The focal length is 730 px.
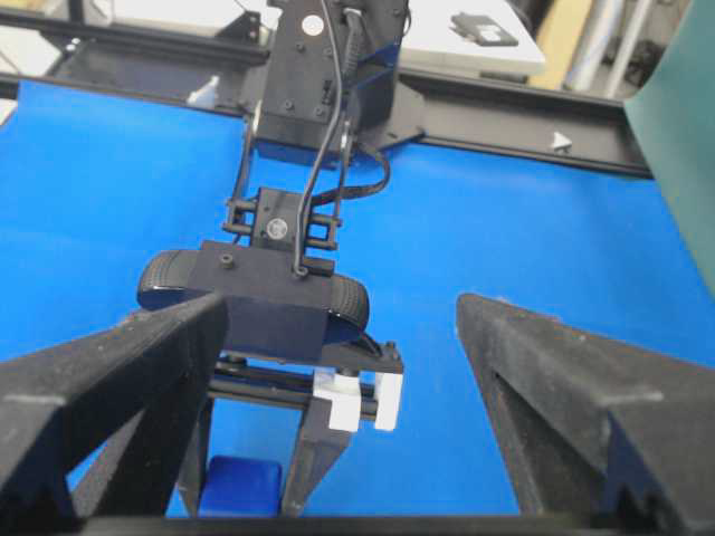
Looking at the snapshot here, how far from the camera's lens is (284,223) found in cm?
30.1

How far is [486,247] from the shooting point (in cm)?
66.7

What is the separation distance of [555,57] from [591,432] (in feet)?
8.502

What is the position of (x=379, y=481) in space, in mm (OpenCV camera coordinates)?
(17, 129, 460)

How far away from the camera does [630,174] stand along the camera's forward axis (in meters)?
0.810

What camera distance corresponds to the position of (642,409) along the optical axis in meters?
0.086

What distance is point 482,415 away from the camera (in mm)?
517

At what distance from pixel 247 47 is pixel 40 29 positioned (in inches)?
9.71

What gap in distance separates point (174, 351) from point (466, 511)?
372 millimetres

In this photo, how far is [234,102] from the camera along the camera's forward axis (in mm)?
797

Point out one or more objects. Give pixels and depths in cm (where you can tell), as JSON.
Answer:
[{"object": "block", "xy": [239, 486]}, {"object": "black frame rail", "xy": [525, 123], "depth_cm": 87.2}]

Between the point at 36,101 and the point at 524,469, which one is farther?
the point at 36,101

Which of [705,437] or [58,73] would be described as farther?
[58,73]

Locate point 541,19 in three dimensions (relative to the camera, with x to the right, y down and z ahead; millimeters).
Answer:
(631, -868, 2435)

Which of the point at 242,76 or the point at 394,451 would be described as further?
the point at 242,76

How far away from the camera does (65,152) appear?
66.1 centimetres

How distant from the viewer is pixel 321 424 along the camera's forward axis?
0.997 ft

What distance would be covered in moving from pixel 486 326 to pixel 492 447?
384mm
